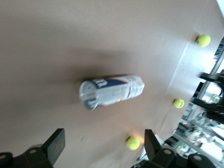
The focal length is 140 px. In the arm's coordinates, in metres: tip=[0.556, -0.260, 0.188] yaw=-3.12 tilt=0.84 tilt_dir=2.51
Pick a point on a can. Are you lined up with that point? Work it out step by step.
Can: at (112, 92)
Going straight down, the gripper lands at: (46, 79)
Error right in the picture ~ 0.129 m
Error up in the picture ~ -0.062 m
Picture right, in the arm's axes = (cos(yaw), sin(yaw)) = (cos(-3.12), sin(-3.12)) = (-1.000, -0.022)
Picture up, in the arm's axes = (-sin(yaw), cos(yaw)) = (0.022, -1.000)
Move = error right * picture right + error up * picture up = 0.129 * (-1.000, -0.022) + (-0.062) * (0.022, -1.000) = (-0.130, 0.059) m
New position = tip + move = (0.556, -0.260) + (-0.130, 0.059) = (0.426, -0.201) m
Length of the move = sqrt((-0.130)**2 + 0.059**2) = 0.143 m
Lined up (within 0.02 m)? 0.143 >= 0.02, so no
